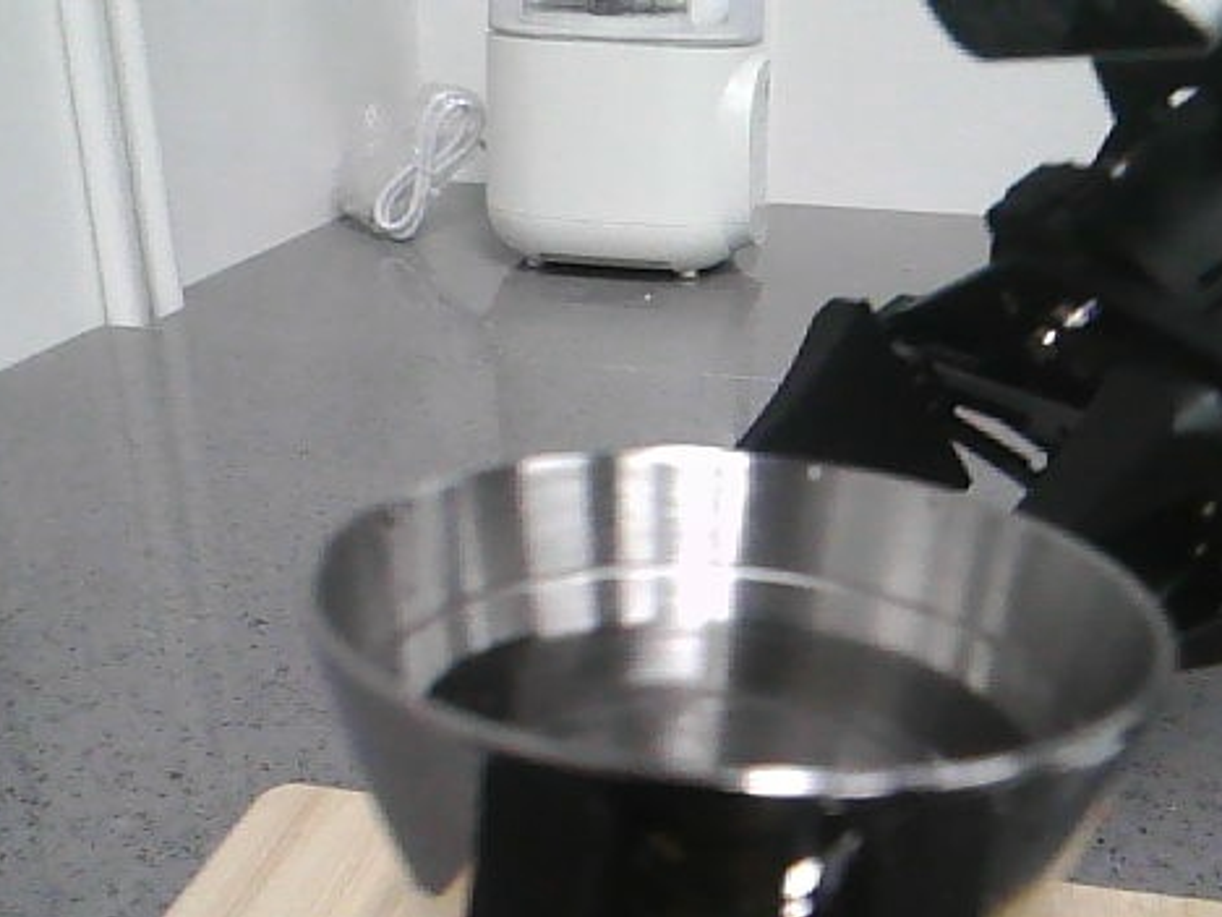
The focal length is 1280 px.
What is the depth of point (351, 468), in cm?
59.0
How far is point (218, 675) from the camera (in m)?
0.425
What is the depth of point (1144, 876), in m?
0.351
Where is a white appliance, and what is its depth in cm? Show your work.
Position in the image: (625, 103)
Opposite edges: (489, 137), (763, 137)
Span in the image = 763 − 489 = 274 px
Real span ≈ 19.6 cm
Distance from the camera = focal length × real span / span in the image = 1280 × 19.6 / 274 = 91.6 cm
